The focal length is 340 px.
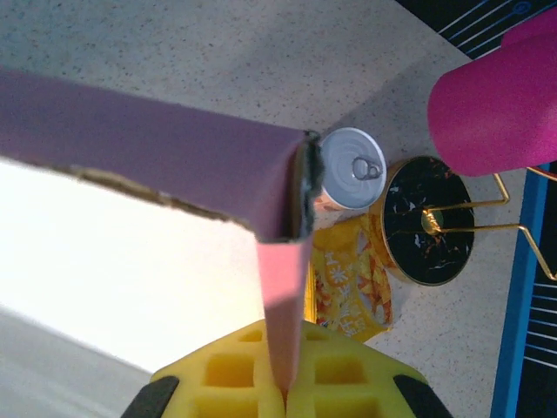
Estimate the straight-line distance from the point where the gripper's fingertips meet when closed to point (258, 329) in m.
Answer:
0.013

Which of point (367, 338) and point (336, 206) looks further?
point (367, 338)

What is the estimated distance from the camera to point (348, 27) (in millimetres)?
397

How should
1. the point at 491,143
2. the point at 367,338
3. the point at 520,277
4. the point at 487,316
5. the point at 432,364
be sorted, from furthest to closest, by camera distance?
the point at 520,277 → the point at 487,316 → the point at 432,364 → the point at 367,338 → the point at 491,143

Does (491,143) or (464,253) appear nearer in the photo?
(491,143)

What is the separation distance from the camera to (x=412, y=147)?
1.397 ft

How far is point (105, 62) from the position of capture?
0.287m

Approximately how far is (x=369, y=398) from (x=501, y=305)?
20.55 inches

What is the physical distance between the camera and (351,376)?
7.2 cm

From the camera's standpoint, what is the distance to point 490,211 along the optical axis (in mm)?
480

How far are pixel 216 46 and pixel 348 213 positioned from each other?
0.218m

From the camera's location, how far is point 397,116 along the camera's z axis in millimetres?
419

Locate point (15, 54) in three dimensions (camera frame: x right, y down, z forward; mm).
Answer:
(-205, -122, 261)

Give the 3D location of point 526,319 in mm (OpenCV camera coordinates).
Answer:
(371, 161, 508)

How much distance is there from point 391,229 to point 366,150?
0.104 m

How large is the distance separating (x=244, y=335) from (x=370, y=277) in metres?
0.303

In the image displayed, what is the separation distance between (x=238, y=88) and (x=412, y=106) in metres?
0.230

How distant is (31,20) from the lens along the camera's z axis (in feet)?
0.877

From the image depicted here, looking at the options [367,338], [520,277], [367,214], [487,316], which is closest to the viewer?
[367,338]

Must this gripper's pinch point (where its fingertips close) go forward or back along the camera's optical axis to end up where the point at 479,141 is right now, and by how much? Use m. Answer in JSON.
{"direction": "forward", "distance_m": 0.127}

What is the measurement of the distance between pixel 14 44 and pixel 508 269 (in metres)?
0.619

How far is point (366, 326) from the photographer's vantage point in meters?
0.345

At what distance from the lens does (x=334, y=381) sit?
7.2 cm

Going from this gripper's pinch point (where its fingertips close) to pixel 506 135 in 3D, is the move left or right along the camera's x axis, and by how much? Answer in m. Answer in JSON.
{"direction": "right", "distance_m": 0.138}

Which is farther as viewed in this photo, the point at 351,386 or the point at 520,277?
the point at 520,277

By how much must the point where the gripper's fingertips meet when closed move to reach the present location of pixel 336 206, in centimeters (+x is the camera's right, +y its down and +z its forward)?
(5.0, -4.0, 21.6)

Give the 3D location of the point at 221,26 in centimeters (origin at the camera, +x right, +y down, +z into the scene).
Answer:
(-5.7, -18.3, 33.2)
